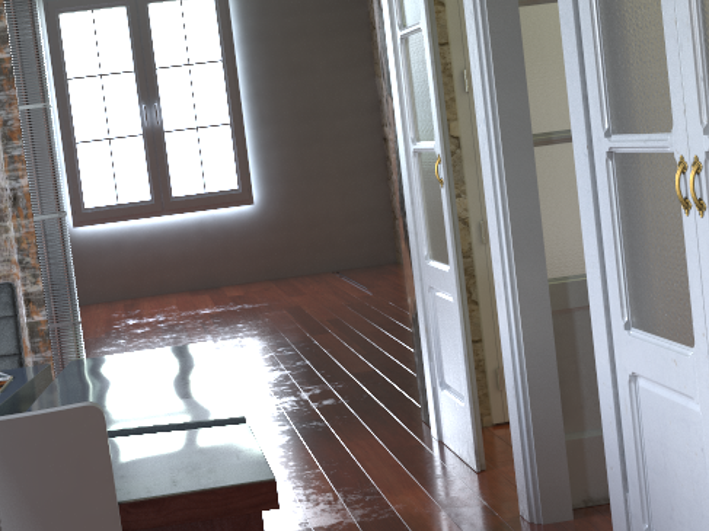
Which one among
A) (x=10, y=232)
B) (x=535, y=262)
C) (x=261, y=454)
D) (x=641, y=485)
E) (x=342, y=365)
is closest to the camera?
(x=261, y=454)

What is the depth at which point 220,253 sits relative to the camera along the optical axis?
11290 mm

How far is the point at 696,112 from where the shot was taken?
2.55 meters

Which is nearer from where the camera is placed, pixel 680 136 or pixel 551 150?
pixel 680 136

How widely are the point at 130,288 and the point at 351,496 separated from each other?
274 inches

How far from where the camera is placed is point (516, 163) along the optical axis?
3.91m

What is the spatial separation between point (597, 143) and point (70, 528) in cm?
165

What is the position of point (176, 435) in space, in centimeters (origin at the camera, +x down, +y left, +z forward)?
(37, 39, 279)

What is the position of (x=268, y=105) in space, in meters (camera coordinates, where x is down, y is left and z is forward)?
(-1.40, 0.75, 11.25)

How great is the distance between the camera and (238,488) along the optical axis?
2358 mm

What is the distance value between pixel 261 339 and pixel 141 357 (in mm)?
4246

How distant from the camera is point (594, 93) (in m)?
3.05

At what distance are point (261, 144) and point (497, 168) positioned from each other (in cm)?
750

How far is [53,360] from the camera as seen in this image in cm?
463

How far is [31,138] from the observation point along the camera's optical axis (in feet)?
14.8

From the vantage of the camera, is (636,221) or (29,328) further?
(29,328)

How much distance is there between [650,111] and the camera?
2801 mm

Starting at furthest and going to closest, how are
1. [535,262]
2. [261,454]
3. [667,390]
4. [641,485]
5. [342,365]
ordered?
[342,365], [535,262], [641,485], [667,390], [261,454]

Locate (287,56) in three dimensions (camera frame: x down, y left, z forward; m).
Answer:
(-1.84, 0.59, 11.24)

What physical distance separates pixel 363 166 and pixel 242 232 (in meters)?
1.22

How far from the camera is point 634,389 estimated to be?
3.10m

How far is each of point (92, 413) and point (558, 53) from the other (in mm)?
2486

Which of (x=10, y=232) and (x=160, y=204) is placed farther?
(x=160, y=204)
